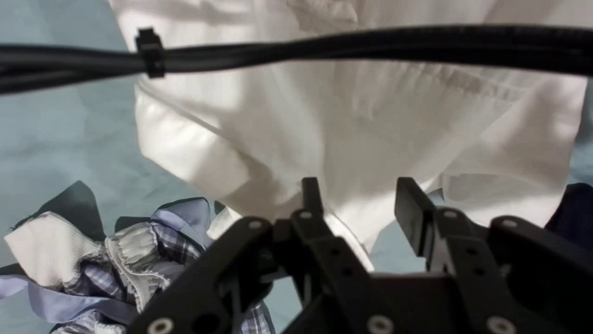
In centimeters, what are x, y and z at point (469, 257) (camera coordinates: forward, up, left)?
(9.6, -2.5, -4.8)

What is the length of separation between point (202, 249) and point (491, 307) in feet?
0.99

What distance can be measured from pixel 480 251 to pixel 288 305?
0.30 m

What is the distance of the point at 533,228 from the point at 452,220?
0.03 meters

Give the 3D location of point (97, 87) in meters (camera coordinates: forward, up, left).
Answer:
(0.310, 0.073, 0.183)

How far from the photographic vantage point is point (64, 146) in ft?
1.04

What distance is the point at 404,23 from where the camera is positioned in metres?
0.28

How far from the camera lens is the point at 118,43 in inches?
11.88

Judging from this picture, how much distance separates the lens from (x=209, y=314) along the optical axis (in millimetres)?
83

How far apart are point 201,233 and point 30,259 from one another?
157 mm

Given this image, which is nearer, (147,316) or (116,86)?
(147,316)

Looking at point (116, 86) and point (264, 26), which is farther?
point (116, 86)

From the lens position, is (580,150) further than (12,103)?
Yes

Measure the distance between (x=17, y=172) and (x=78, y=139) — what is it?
65mm

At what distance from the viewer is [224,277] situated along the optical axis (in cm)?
9.4

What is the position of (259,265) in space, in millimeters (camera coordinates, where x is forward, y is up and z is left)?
(116, -33, 13)

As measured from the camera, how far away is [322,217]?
12.8 centimetres

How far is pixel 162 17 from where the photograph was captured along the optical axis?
262 mm

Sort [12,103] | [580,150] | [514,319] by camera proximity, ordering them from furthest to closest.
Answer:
[580,150]
[12,103]
[514,319]

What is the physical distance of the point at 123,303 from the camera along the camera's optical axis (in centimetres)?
33.9

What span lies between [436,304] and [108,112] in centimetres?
32.5

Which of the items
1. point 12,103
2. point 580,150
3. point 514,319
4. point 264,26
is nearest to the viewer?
point 514,319

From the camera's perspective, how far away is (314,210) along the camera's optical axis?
0.13 metres
